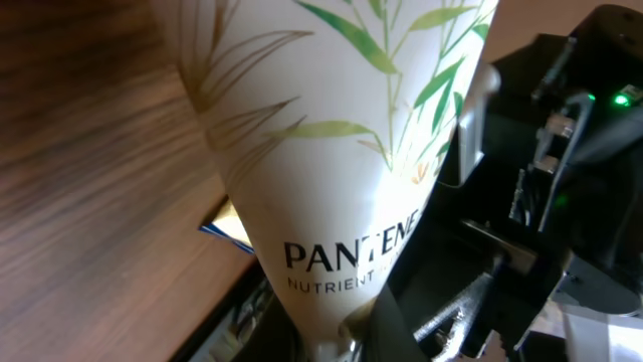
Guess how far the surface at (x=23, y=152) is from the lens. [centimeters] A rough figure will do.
10 centimeters.
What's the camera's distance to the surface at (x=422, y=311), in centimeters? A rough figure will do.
12 centimeters.
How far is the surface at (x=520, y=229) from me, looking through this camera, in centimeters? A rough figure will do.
13 centimeters.
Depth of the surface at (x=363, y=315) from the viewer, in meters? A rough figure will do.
0.07 meters.
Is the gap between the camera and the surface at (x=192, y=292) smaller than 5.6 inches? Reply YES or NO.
NO.
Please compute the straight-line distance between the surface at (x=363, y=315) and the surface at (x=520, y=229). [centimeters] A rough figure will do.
9 centimeters.
